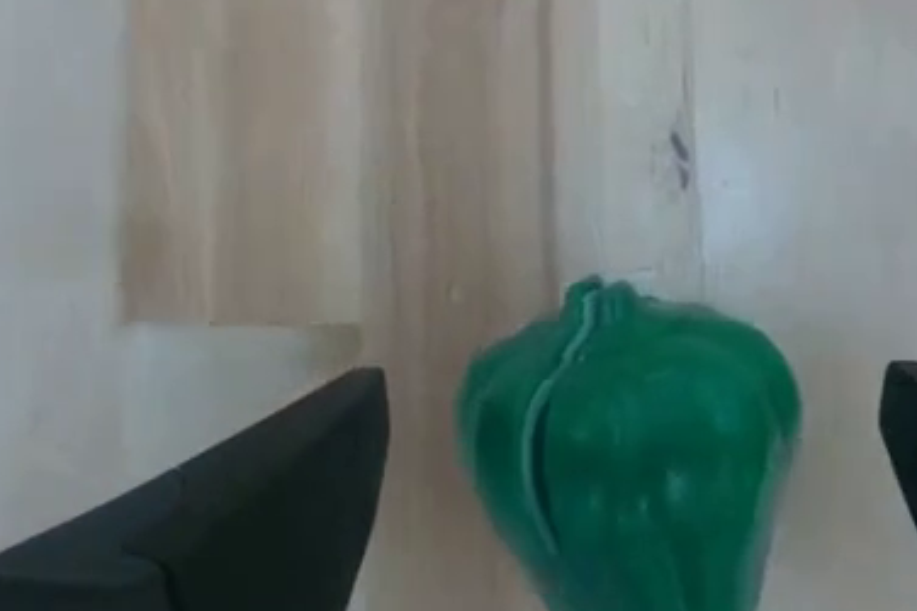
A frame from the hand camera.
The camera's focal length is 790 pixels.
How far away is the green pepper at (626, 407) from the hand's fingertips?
0.5 centimeters

